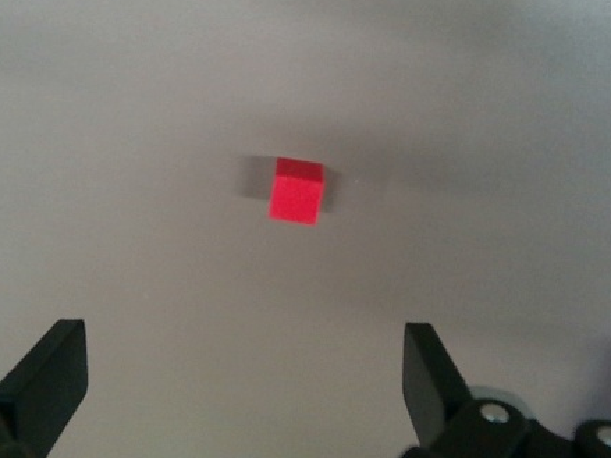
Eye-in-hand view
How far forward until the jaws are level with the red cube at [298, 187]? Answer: 21.2 centimeters ahead.
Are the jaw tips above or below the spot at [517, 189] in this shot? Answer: The jaw tips appear below the spot at [517, 189] in the shot.
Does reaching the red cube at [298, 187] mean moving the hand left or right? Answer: Should be right.
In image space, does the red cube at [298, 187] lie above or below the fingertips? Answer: In the image, the red cube at [298, 187] is above the fingertips.
